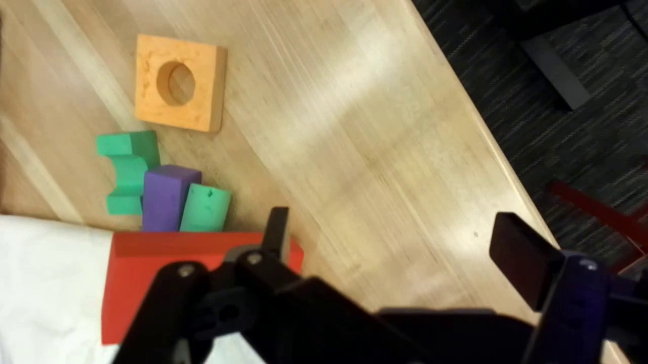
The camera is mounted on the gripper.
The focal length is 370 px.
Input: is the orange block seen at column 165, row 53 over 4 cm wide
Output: yes
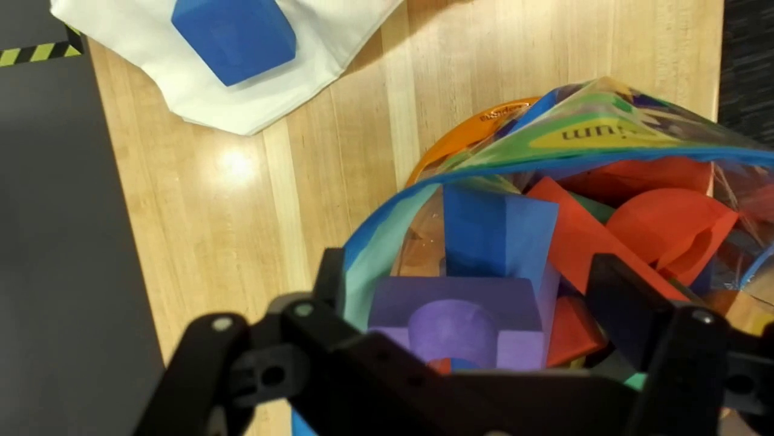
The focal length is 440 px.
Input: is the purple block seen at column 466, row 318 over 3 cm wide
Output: yes
